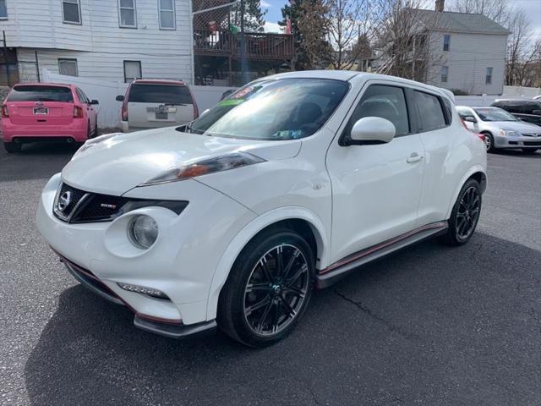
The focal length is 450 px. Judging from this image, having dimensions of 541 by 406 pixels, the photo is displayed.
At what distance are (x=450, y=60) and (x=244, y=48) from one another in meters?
27.1

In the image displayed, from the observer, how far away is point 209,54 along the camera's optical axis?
69.1 ft

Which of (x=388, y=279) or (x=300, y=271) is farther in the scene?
(x=388, y=279)

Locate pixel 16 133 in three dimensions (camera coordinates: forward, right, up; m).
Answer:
(9.53, -5.40, 1.48)

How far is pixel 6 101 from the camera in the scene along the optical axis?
962 cm

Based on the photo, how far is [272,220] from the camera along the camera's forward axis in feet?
8.72

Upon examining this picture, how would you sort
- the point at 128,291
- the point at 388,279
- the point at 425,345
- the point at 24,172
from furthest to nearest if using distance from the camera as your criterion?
the point at 24,172 > the point at 388,279 > the point at 425,345 > the point at 128,291

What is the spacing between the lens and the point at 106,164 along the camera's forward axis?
110 inches

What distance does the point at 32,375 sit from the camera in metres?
2.53

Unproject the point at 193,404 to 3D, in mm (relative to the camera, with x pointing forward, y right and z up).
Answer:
(2348, -401, -1056)

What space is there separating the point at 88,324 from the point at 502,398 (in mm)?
2608

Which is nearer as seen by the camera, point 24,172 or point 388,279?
point 388,279

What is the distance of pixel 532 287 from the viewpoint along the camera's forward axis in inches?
155

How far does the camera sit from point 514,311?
349 cm

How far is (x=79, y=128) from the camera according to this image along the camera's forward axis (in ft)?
32.1

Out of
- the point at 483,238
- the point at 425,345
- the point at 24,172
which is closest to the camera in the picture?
the point at 425,345

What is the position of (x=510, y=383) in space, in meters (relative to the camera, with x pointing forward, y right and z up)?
(2.61, 1.39, -1.05)

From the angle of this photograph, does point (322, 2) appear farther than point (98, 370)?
Yes

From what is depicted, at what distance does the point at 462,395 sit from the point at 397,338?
0.60m

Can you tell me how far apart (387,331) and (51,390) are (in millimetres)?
2125

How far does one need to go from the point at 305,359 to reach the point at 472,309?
5.07ft

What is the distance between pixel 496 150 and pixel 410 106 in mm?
12386

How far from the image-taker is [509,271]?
4.28 m
